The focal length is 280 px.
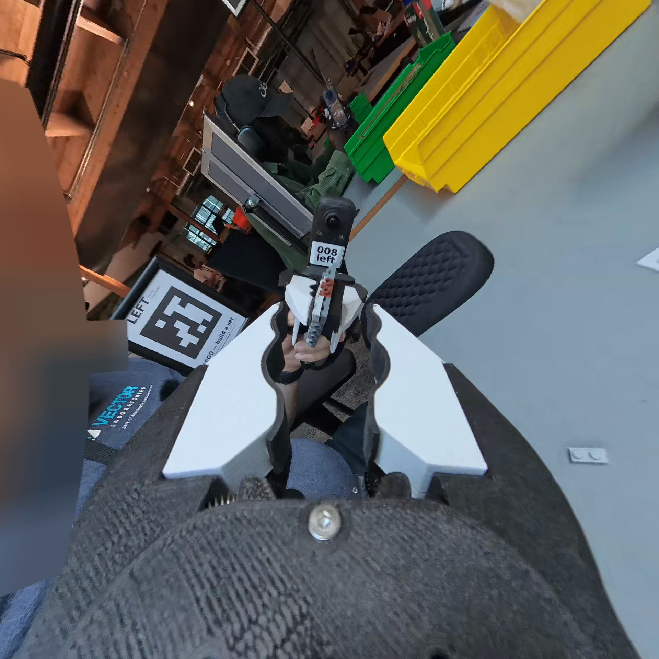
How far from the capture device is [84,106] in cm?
390.2

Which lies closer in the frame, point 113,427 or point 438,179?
point 113,427

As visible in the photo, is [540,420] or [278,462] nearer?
[278,462]

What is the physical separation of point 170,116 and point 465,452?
18.456 feet

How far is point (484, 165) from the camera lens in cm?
40.3

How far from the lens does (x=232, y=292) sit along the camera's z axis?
3.001 meters

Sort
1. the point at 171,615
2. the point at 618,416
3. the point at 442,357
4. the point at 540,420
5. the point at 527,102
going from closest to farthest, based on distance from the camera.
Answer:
the point at 171,615 < the point at 618,416 < the point at 540,420 < the point at 442,357 < the point at 527,102

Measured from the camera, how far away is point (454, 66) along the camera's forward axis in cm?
47.8

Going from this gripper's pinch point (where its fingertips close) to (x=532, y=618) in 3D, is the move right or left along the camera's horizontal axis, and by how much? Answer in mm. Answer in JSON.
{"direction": "right", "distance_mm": 31}

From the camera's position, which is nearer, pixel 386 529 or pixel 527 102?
pixel 386 529

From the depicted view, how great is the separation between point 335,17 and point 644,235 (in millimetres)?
7269

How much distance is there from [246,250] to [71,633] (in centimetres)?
142.8

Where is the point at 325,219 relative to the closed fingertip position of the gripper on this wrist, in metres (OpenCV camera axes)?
(-0.002, -0.108, 0.152)

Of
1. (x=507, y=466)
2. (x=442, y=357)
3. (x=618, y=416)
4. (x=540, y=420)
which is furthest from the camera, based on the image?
(x=442, y=357)

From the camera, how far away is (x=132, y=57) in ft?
11.907

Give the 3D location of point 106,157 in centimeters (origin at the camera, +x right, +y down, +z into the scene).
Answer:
(-343.7, -264.4, 425.6)

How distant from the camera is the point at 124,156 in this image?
427.7 centimetres

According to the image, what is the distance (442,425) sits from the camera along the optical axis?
0.238ft

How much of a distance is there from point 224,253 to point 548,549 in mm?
1410

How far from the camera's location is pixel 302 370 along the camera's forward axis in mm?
378

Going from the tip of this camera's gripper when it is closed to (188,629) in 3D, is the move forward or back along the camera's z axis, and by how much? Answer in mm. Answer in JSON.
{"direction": "back", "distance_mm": 114}

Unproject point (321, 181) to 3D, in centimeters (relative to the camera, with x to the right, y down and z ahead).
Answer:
(-2.7, -50.2, 93.6)

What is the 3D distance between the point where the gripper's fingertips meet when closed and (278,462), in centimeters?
9.3

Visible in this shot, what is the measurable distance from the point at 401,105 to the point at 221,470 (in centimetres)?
77.0

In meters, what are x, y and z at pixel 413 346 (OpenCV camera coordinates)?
(0.031, 0.006, 0.102)

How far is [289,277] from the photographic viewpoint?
0.281 m

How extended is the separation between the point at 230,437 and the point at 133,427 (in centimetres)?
30.9
